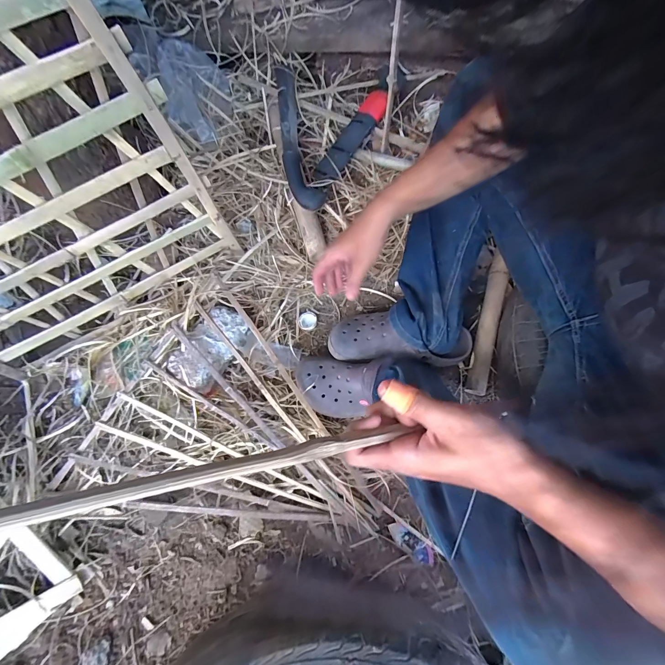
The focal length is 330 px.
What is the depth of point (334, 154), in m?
0.717
